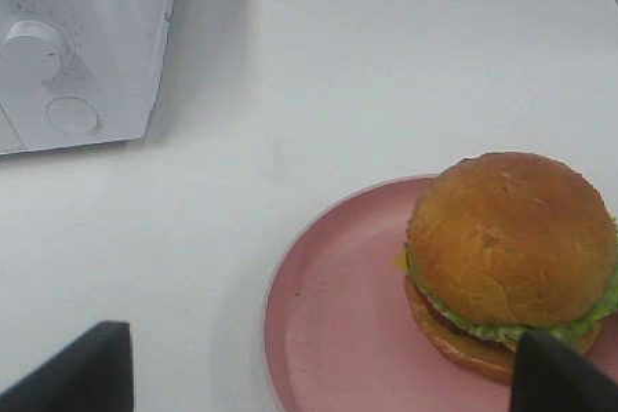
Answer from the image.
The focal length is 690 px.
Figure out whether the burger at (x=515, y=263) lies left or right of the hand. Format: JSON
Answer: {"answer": "right"}
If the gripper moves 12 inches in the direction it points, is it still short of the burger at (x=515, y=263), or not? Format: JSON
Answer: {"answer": false}
